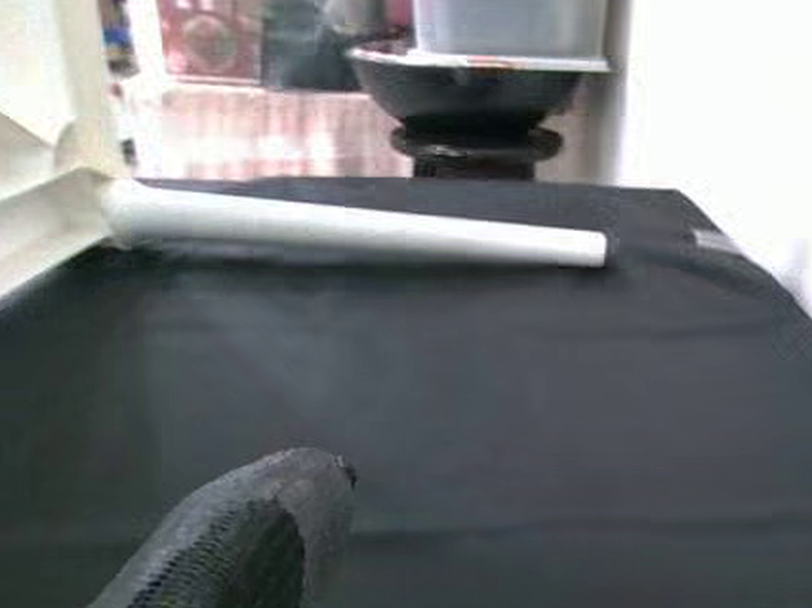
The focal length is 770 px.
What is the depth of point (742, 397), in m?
0.476
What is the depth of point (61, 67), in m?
0.490
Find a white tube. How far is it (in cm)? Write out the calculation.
Position in the image: (143, 214)
Endpoints: (103, 208), (605, 253)
Size in the image = sqrt((605 - 103)^2 + (253 - 208)^2) = 504 px
True size ≈ 39.7 cm
Distance from the camera = focal length * true size / size in the image = 770 * 39.7 / 504 = 60.7 cm
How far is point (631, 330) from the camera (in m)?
0.556
